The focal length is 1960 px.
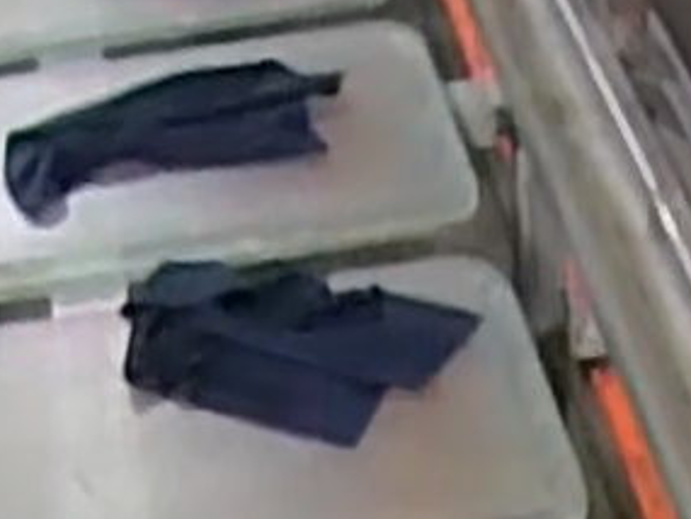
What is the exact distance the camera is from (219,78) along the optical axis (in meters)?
1.069

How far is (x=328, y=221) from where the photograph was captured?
0.979 metres

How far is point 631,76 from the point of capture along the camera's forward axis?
102.0 cm

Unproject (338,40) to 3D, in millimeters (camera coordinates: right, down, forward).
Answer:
(-4, -123, 1094)

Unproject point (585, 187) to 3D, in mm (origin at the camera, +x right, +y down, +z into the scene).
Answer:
(119, -36, 975)

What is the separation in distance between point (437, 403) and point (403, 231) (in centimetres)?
12.1

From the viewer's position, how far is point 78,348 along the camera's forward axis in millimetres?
929

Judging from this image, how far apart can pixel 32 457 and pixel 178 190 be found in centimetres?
18.4

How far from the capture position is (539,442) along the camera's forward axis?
2.803 ft

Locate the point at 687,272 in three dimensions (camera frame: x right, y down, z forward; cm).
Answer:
(16.0, 0.6, 92.7)

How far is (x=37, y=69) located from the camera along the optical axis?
109.7 cm

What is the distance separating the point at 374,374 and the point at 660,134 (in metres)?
0.216

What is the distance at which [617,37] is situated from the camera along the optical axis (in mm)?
1012

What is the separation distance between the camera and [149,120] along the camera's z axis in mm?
1039

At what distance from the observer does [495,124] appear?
1.136 metres
